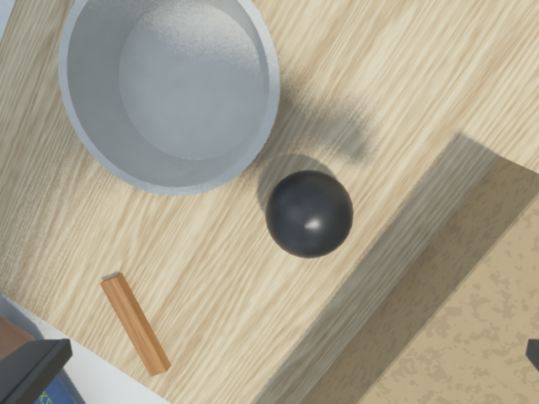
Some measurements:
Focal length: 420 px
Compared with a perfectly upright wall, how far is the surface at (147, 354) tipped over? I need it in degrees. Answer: 90°
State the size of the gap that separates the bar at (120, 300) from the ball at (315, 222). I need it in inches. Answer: 4 in
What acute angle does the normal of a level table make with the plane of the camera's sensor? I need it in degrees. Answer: 70°
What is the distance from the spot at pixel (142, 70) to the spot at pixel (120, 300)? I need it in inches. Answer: 5 in
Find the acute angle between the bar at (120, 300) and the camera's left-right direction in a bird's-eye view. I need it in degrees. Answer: 65°
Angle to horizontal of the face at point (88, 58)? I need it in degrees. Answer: 72°
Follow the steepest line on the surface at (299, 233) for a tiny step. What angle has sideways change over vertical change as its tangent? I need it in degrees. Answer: 81°
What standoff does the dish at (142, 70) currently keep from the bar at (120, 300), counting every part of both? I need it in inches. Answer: 3 in
